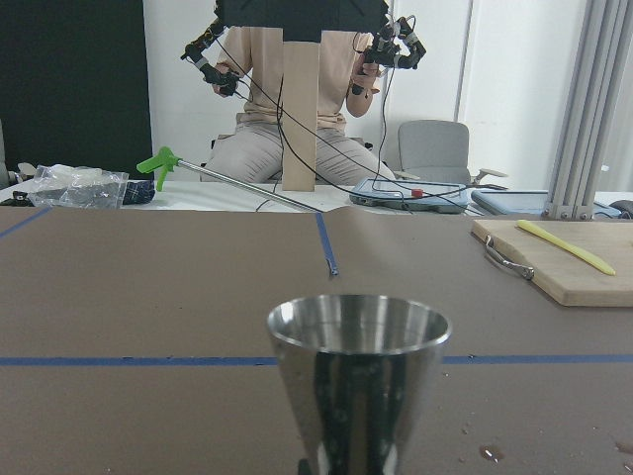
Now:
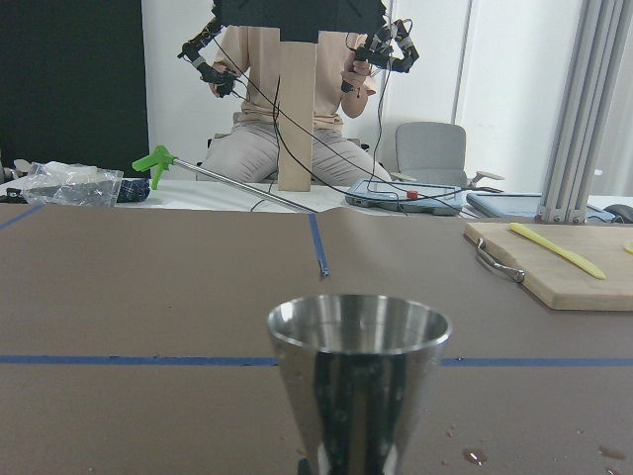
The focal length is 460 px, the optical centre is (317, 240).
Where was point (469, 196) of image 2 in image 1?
[474, 194]
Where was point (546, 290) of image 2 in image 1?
[556, 287]
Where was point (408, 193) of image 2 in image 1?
[413, 191]
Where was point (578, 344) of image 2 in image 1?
[589, 341]
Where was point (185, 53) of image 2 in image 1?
[188, 55]
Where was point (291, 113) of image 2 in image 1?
[294, 113]
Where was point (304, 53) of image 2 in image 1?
[307, 53]
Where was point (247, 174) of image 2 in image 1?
[251, 175]
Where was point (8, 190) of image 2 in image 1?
[14, 193]
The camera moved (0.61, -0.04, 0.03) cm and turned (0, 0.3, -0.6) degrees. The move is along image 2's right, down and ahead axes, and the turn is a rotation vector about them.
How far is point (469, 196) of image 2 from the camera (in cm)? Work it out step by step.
In image 1: (474, 194)
Lens distortion: small
With the camera's turn undone = (474, 194) rotated by (0, -0.3, 0.6) degrees = (472, 196)
Parallax in x = 472 - 469 = 3 px, too small to triangulate
Depth by eye ≈ 124.7 cm
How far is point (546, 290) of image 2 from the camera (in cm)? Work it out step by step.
In image 1: (556, 287)
Lens distortion: small
With the camera's turn undone = (556, 287) rotated by (0, -0.3, 0.6) degrees = (552, 289)
Parallax in x = 552 - 546 = 6 px, too small to triangulate
Depth by eye ≈ 44.9 cm
